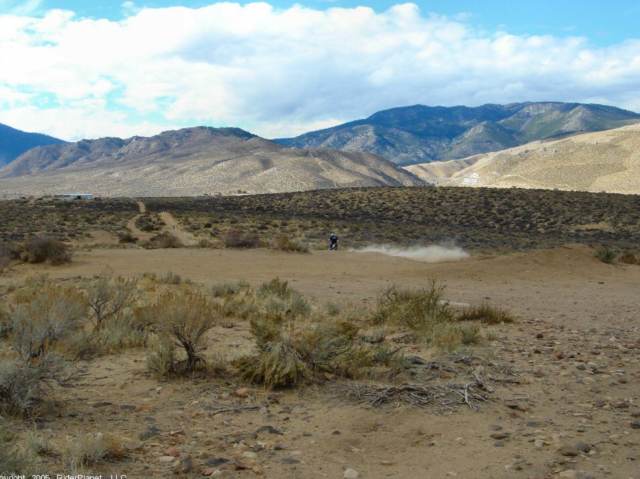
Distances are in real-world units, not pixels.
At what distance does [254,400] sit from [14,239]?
32.7 m

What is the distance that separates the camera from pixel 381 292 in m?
14.5

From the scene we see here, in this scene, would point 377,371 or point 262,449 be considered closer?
point 262,449

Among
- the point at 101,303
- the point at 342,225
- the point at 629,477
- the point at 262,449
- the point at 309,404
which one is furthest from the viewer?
the point at 342,225

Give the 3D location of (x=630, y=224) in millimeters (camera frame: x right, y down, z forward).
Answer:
(28066, -1371, 46273)

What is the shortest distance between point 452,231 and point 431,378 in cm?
3802

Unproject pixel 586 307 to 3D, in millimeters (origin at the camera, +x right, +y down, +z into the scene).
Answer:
(6522, 1667, 12527)

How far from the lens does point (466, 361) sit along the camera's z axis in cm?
762

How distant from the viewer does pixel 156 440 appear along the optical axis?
514 centimetres

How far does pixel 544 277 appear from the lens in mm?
18362

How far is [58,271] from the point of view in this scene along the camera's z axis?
18.7 metres

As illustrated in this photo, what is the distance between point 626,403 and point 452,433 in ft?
7.37

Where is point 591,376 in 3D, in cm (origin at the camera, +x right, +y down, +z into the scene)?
(372, 187, 701)

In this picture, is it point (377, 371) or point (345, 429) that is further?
point (377, 371)

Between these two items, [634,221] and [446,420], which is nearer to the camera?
[446,420]

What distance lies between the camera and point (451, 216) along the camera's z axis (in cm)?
5465

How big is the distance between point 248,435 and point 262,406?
778 mm

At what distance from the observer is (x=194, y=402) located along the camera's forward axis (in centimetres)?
618

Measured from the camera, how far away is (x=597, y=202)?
186 feet

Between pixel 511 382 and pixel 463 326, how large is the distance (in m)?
3.20

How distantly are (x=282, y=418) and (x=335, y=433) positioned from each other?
746 millimetres

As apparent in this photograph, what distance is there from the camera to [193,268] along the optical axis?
2008 centimetres

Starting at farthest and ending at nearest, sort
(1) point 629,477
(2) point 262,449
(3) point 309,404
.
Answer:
(3) point 309,404
(2) point 262,449
(1) point 629,477
